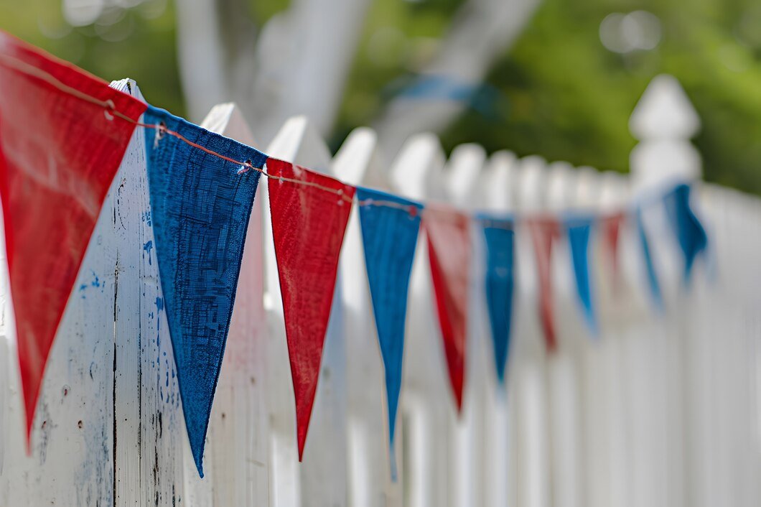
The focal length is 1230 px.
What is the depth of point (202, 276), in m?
0.66
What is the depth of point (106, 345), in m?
0.67
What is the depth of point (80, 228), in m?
0.58
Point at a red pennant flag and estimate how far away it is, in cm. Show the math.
Position in the image: (306, 268)
Opposite edges: (299, 459), (306, 169)
Size in pixels = √((306 - 299)² + (459 - 169)²) = 290 px
True size ≈ 17.5 cm
Depth = focal length × true size / size in pixels = 1230 × 17.5 / 290 = 74.2 cm
